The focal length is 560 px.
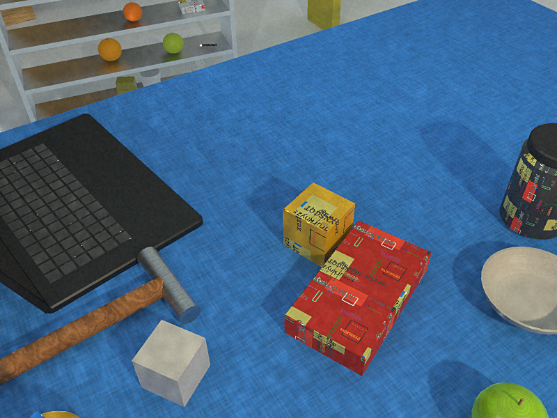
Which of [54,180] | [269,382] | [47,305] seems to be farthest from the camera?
[54,180]

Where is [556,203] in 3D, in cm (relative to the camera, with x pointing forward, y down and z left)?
(68.0, -0.6, -33.5)

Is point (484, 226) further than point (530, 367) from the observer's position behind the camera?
Yes

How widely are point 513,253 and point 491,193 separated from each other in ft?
0.448

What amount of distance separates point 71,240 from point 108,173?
133mm

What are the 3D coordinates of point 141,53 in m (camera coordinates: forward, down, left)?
(2.124, -0.583, 0.514)

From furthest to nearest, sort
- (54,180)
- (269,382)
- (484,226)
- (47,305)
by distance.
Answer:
(54,180) > (484,226) > (47,305) > (269,382)

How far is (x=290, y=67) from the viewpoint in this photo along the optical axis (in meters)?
1.044

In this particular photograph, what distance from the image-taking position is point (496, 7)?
1210 millimetres

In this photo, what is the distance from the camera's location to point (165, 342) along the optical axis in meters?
0.569

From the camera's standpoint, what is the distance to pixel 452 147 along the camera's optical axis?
87.1 centimetres

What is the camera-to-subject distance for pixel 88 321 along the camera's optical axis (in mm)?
621

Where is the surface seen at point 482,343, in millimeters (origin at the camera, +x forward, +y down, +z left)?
(624, 149, -226)

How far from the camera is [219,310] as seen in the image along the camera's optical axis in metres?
0.660

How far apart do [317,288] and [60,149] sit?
1.552 ft

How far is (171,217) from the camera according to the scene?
2.471 feet

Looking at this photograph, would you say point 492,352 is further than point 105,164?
No

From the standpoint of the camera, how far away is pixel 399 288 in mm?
635

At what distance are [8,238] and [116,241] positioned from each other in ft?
0.462

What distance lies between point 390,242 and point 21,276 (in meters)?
0.433

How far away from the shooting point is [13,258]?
0.692 metres

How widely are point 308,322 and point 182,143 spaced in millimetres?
402
